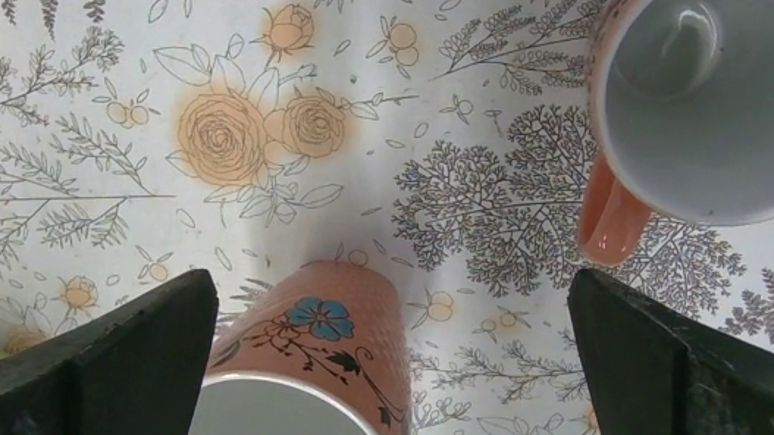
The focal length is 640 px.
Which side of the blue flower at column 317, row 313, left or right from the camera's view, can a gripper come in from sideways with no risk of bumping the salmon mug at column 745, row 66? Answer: left
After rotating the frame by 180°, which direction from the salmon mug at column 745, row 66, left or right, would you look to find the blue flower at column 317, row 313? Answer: right
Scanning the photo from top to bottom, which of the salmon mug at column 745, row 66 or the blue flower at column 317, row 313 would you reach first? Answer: the salmon mug
